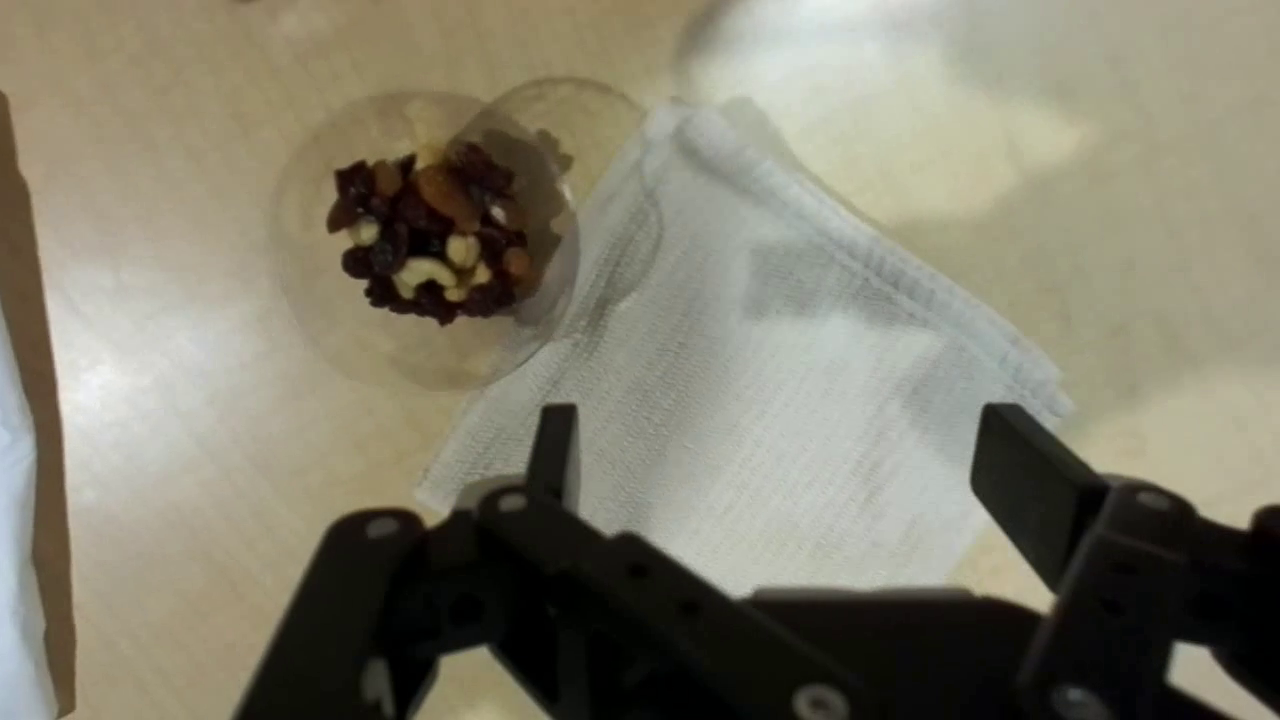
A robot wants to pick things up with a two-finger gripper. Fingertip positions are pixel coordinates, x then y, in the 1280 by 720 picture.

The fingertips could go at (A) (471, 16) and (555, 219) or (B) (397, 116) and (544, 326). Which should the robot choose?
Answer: B

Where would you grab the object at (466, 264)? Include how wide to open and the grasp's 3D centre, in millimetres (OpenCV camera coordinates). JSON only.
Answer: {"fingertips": [[421, 119], [447, 351]], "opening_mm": 83, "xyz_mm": [-76, -44, 264]}

